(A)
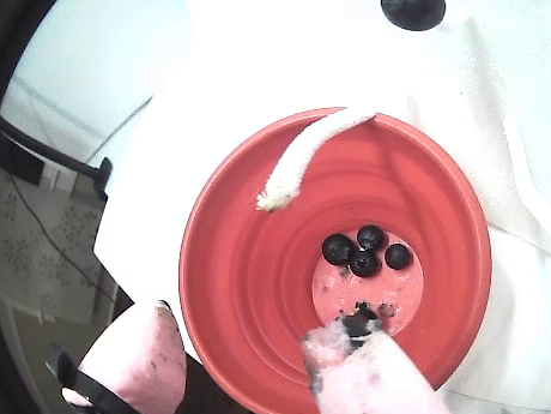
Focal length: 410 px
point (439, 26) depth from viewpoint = 15 cm
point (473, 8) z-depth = 15 cm
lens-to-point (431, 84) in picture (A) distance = 15 cm
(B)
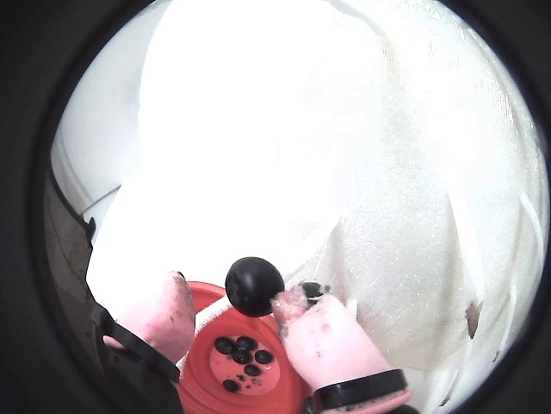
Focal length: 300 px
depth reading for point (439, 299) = 14 cm
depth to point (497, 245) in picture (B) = 14 cm
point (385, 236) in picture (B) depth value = 14 cm
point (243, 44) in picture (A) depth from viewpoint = 16 cm
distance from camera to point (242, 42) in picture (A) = 17 cm
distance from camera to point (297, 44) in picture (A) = 16 cm
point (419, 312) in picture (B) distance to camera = 14 cm
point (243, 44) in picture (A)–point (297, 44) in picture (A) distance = 2 cm
